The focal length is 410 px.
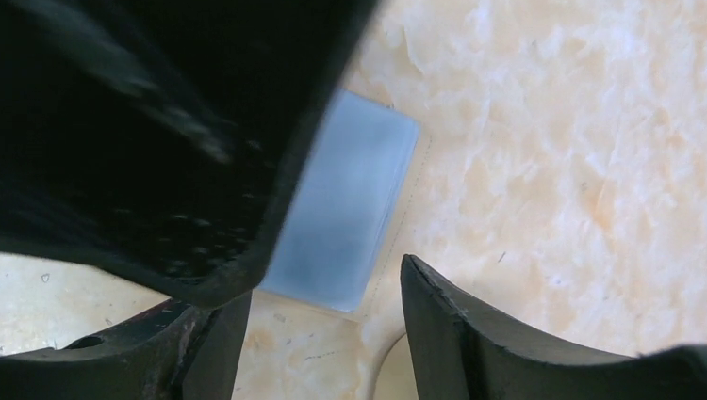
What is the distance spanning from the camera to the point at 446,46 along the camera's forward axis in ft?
0.722

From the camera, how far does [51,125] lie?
0.123 feet

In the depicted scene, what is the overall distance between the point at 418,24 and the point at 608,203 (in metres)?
0.190

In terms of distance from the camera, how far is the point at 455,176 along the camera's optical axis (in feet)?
0.752

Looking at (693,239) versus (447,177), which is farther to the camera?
(693,239)

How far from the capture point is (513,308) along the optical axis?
25.7cm

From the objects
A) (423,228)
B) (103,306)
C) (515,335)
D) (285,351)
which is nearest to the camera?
(515,335)

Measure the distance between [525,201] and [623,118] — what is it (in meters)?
0.107

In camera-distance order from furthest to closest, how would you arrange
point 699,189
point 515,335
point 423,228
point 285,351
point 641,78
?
point 699,189, point 641,78, point 423,228, point 285,351, point 515,335

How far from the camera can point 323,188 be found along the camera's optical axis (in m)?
0.185

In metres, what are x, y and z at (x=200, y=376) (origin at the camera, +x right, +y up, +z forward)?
(-0.033, -0.039, 0.087)

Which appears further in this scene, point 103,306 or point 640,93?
point 640,93

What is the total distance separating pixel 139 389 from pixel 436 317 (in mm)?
66

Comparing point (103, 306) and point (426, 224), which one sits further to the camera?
point (426, 224)

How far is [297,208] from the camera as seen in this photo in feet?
0.595

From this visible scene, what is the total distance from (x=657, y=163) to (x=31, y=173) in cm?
37.8

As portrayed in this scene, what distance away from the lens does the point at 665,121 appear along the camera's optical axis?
31.3 cm

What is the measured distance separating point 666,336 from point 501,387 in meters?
0.370

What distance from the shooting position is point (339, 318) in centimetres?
20.4

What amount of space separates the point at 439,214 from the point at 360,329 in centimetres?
7.6

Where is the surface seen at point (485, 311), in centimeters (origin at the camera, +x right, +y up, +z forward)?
(3.0, -2.6, 9.4)

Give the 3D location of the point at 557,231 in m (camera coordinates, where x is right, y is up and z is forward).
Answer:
(0.133, -0.020, 0.270)

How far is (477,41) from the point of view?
22.9 centimetres
